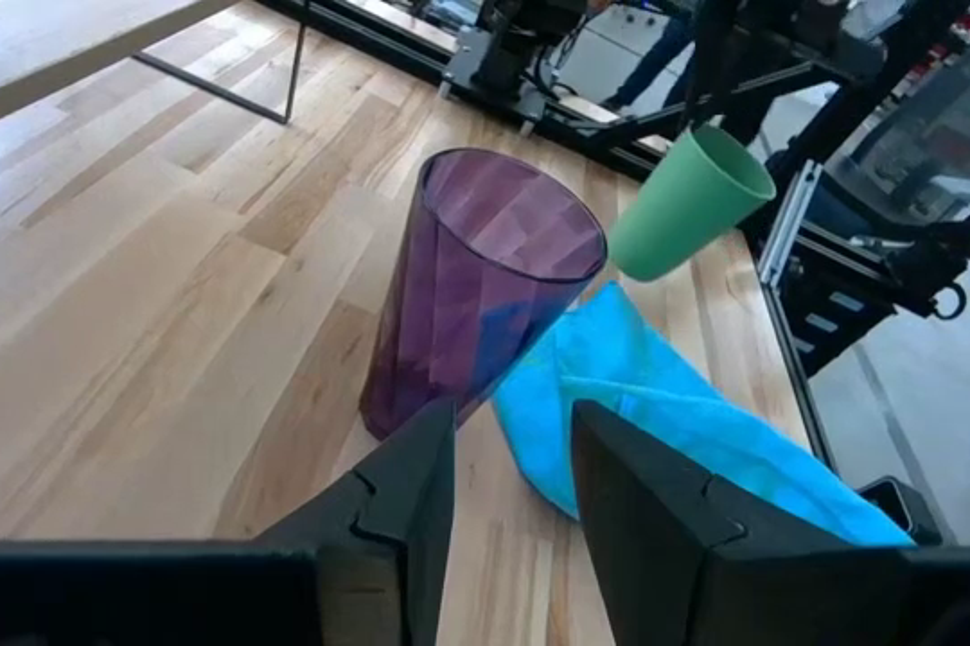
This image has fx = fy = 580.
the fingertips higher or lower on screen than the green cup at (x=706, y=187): lower
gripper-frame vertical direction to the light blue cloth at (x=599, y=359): down
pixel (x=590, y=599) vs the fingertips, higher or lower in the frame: lower
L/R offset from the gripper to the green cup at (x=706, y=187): right: 175mm
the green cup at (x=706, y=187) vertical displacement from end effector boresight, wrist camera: up: 4mm
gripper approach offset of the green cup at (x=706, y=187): 370mm
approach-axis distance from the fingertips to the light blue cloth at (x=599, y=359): 313mm
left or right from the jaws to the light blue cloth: right
